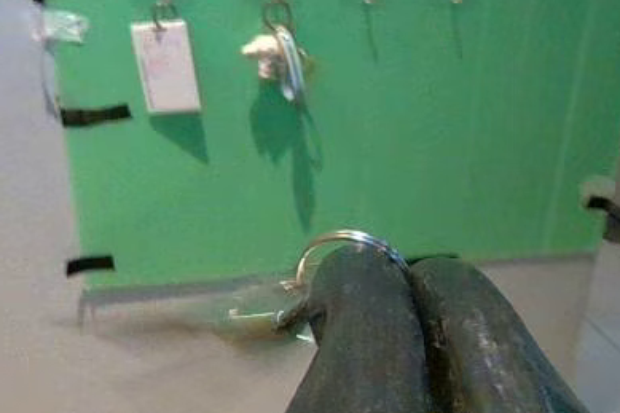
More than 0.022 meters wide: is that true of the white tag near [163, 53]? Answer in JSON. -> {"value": true}
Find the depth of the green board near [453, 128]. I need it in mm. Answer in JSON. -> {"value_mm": 644}
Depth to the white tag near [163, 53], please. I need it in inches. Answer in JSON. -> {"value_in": 21.3}
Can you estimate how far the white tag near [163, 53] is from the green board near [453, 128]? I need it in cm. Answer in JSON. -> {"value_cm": 28.1}
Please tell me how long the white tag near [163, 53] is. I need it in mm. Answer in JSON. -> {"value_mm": 69}
